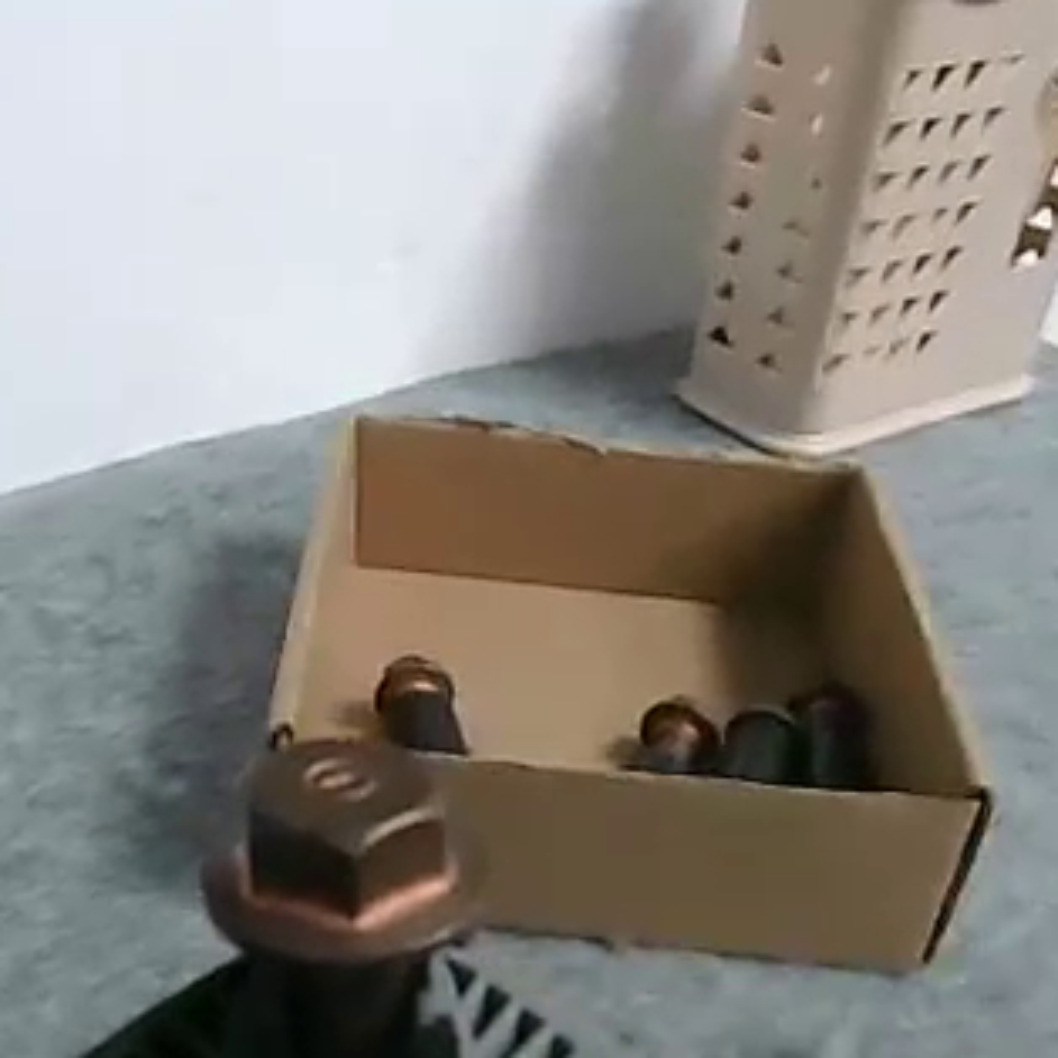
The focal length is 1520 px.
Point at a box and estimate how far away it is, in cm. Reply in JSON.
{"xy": [611, 860], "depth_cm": 32.9}
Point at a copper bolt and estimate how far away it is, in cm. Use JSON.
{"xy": [341, 918], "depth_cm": 11.5}
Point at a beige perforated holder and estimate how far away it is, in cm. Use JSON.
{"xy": [897, 176], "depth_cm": 47.2}
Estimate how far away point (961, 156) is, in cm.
48.1
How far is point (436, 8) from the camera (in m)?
0.48
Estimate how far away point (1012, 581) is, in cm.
49.3
